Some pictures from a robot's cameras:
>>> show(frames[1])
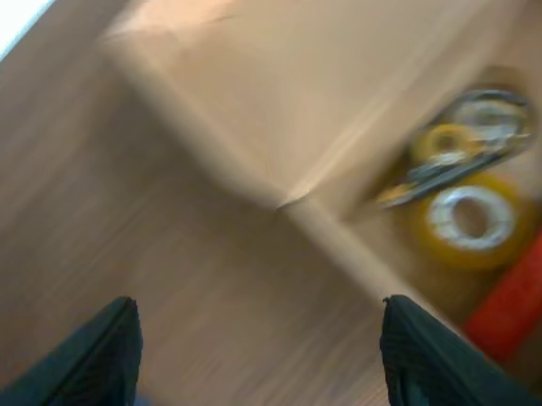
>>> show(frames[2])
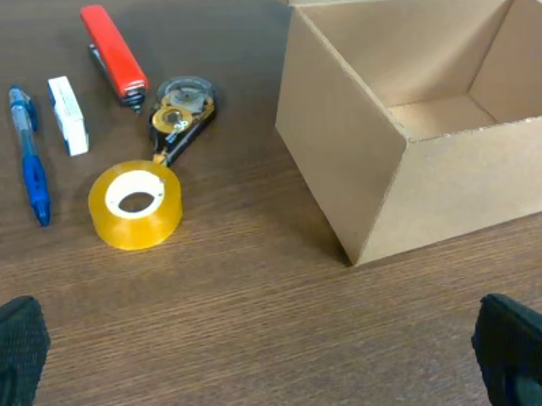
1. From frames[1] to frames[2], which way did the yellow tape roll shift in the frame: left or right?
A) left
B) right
A)
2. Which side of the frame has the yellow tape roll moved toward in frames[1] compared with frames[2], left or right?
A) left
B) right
B)
